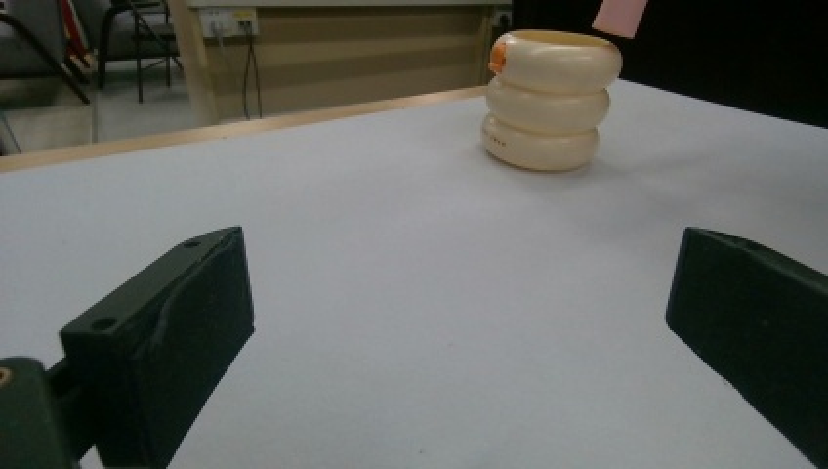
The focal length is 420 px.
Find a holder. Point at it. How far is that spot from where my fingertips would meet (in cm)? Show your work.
Where the fingertips would meet: at (452, 258), depth ≈ 11.2 cm
Holder: at (551, 96), depth ≈ 32.4 cm
Forward = object depth - fingertip depth = 32.4 - 11.2 = 21.2 cm
Right of the fingertips ≈ 9.6 cm
Down from the fingertips ≈ -11.2 cm
Total distance = √(forward² + right² + down²) = √(21.2² + 9.6² + (-11.2)²) = 25.8 cm
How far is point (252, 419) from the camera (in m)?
0.16
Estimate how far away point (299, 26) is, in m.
1.46
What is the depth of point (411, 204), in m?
0.30
